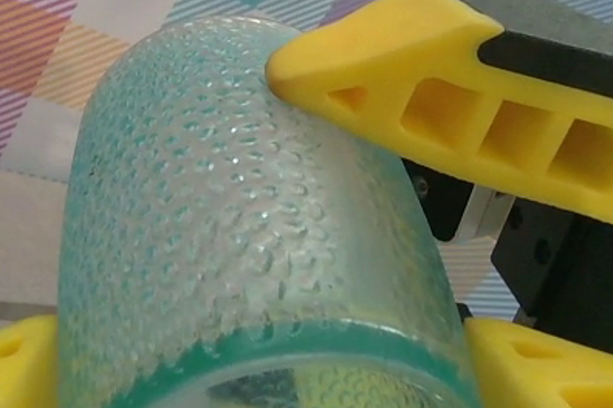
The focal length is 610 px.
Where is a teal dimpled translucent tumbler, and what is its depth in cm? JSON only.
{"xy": [260, 329], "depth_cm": 6.5}
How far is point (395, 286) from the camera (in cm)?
7.5
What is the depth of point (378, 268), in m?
0.076
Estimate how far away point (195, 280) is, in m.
0.071
